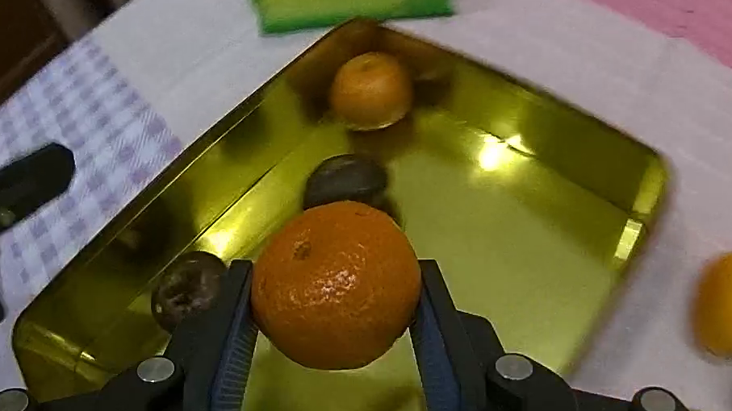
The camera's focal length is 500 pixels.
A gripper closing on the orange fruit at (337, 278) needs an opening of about 3.7 centimeters.
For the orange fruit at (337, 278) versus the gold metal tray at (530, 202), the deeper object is the gold metal tray.
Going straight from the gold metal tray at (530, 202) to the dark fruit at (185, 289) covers 15.6 centimeters.
